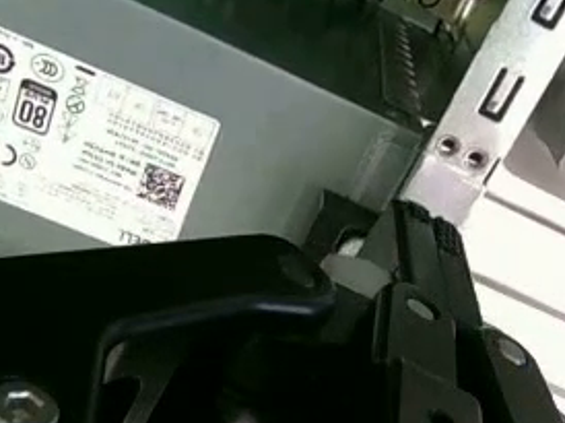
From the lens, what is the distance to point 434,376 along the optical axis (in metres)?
0.099

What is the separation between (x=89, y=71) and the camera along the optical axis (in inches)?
7.84

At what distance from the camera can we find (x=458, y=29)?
31.1 cm

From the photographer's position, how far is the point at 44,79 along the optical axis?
20.1 centimetres

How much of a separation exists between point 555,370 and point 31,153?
0.971 ft

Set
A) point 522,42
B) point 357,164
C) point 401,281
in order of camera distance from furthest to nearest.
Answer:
point 357,164
point 522,42
point 401,281

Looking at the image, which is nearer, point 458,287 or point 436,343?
point 436,343

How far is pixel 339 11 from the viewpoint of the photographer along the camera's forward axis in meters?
0.293

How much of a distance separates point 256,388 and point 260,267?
1.7cm

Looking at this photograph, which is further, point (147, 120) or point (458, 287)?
point (147, 120)

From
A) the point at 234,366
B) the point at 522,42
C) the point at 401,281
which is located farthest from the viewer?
the point at 522,42

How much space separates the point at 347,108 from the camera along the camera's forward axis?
19.6cm

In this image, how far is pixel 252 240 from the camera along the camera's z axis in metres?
0.119

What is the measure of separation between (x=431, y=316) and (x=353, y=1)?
221 mm

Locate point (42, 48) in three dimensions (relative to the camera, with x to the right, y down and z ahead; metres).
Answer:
(-0.055, -0.037, 0.198)

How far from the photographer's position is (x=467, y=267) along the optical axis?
0.478 ft

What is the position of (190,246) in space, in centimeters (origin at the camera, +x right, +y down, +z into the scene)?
(-1.2, 0.5, 11.2)

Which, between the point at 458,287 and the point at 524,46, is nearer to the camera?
the point at 458,287

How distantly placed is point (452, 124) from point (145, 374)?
4.15 inches

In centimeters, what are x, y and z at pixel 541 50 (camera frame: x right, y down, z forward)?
(5.4, -3.4, 17.1)

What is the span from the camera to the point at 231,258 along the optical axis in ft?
0.369

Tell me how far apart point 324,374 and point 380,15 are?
0.227 m

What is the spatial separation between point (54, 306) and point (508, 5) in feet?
0.386
